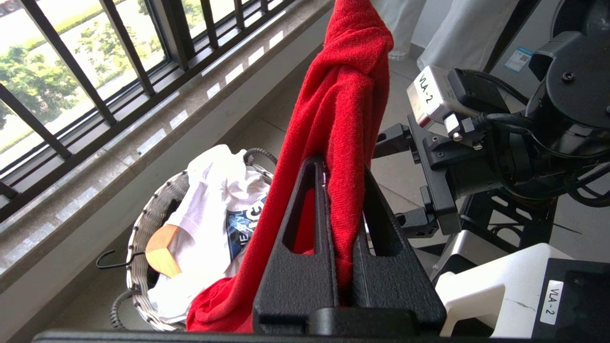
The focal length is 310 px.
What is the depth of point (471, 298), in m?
0.392
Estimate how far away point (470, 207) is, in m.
0.576
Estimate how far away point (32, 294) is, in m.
0.732
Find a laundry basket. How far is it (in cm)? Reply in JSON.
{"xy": [170, 193], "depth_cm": 72.0}
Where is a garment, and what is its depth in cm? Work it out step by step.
Pixel: (215, 217)
Edge pixels: (172, 322), (239, 152)
Size in the image = sqrt((239 - 172)**2 + (322 - 152)**2) = 183 px
Actual size ~ 37.5 cm
Depth = focal length * actual size / size in the image = 310 * 37.5 / 183 = 63.5 cm
